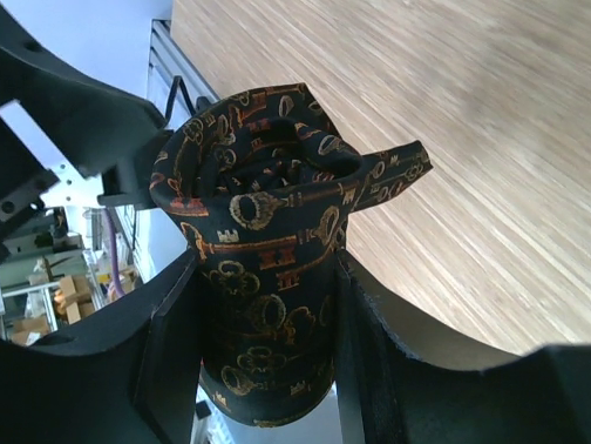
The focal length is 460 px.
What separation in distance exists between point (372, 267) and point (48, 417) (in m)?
0.361

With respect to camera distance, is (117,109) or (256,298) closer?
(256,298)

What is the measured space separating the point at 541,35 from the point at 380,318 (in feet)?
0.699

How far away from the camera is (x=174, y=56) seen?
25.68 inches

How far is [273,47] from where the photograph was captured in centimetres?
43.7

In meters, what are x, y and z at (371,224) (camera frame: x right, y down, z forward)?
(0.060, 0.002, 0.373)

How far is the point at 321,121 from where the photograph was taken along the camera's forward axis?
5.97 inches

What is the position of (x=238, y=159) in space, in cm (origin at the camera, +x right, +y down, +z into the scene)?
(-1.8, -1.9, 14.0)

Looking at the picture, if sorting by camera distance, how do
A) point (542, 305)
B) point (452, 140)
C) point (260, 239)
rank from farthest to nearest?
point (452, 140) → point (542, 305) → point (260, 239)

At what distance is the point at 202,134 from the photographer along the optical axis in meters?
0.134

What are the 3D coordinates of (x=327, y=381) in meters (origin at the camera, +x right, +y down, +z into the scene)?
(0.003, 0.015, 0.046)

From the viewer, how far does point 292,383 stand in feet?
0.410

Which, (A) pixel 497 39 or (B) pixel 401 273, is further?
(B) pixel 401 273

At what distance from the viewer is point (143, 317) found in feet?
0.281

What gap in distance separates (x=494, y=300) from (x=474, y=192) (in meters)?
0.068

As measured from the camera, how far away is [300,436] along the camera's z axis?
76 mm

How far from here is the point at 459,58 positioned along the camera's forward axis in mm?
275

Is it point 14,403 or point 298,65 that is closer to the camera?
point 14,403

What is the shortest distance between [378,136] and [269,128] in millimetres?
214

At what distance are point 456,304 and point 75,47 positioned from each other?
65.0 centimetres

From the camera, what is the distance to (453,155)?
29.4cm

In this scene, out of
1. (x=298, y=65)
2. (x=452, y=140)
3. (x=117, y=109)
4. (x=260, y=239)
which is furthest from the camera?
(x=298, y=65)

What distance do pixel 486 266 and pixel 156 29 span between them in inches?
24.30
